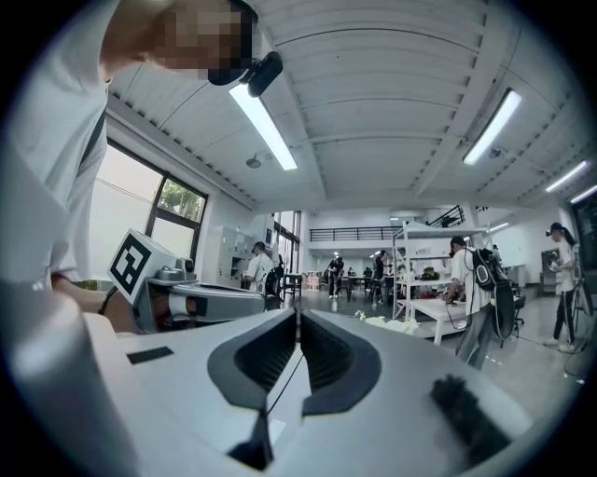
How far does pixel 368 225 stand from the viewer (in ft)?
16.050

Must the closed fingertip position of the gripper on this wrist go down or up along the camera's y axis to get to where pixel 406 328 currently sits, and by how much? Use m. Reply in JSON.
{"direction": "down", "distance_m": 0.152}

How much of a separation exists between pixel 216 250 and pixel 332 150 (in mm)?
2413

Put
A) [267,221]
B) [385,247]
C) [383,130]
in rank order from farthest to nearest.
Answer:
[385,247] → [267,221] → [383,130]

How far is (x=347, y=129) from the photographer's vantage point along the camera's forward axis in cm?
146.3

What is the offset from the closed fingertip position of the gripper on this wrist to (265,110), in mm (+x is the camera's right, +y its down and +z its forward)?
(-301, -1224, 879)

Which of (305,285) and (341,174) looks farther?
(305,285)

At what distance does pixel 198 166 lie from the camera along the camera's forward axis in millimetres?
1970

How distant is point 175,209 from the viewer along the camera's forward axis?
202.2 centimetres

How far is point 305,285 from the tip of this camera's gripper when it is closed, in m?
5.124

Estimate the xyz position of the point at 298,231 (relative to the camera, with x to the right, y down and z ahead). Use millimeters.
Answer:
(-23, -298, 4901)

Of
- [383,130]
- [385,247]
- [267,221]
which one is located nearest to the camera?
[383,130]

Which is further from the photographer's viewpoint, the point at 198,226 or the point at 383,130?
the point at 198,226

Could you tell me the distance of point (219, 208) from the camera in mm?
2611

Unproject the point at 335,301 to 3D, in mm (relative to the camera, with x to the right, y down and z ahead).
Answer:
(1026, 1769, 3801)

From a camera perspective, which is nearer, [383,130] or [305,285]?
[383,130]

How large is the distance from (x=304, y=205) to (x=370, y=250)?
10.610 feet

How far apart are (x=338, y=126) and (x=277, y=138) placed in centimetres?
79.7

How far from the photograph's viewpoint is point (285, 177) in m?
2.571

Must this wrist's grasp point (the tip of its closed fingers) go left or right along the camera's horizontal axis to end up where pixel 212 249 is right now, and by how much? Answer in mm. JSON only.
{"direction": "left", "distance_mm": 1499}

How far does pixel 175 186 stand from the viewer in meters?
1.969

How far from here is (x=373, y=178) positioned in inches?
93.00

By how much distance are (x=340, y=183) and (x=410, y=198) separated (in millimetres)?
1561

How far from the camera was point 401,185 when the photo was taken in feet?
7.970

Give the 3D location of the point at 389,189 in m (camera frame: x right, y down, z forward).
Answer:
(1.922, -1.083, 2.628)

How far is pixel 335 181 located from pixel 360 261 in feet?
11.021

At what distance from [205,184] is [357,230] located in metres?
4.779
